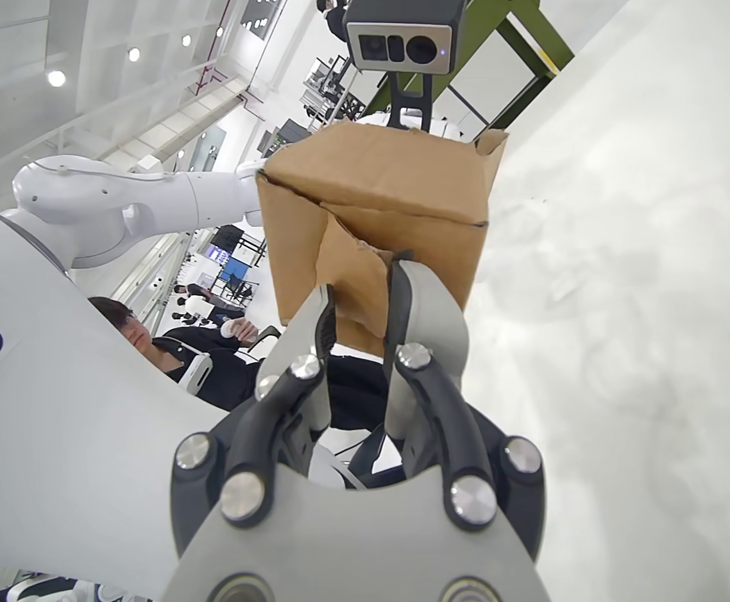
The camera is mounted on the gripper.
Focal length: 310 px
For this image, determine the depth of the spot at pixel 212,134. about 5.33 meters
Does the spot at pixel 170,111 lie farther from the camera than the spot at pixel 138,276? yep
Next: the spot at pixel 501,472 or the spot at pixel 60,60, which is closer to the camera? the spot at pixel 501,472
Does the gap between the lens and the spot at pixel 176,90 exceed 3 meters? yep
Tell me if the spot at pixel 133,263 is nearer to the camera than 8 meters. yep
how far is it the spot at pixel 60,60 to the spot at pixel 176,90 about 1.92 meters
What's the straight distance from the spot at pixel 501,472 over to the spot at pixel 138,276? about 5.40 meters
